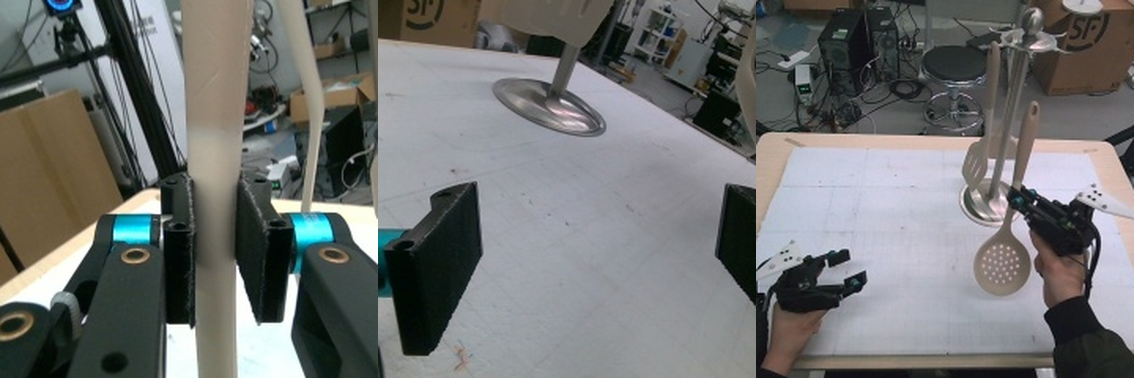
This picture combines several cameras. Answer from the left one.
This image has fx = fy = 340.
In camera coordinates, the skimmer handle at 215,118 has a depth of 81 millimeters.
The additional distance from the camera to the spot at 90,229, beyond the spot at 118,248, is 646 millimeters.
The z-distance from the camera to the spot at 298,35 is 183 millimeters.
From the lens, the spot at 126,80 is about 1450 millimeters away.
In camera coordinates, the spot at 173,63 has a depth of 2416 millimeters.
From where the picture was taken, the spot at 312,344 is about 69 millimeters away.
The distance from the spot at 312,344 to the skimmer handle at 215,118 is 52 millimeters.
